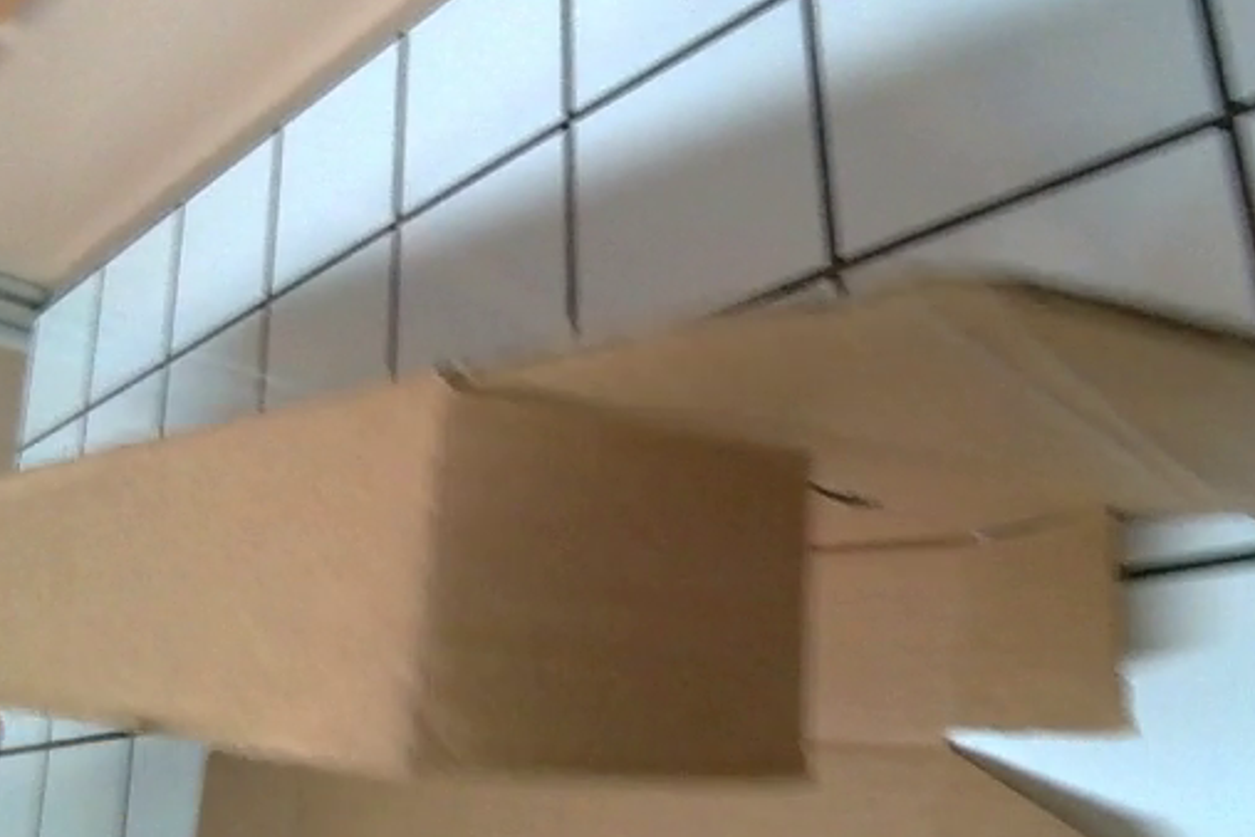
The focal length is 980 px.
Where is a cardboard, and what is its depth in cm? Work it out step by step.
Position in the image: (407, 578)
Edge pixels: (341, 399), (341, 766)
Apparent size = 766 − 399 = 367 px
True size ≈ 4.5 cm
Depth = focal length × true size ÷ apparent size = 980 × 4.5 ÷ 367 = 12.0 cm
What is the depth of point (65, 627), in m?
0.165
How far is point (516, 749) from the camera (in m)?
0.112
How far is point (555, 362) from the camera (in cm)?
10.9
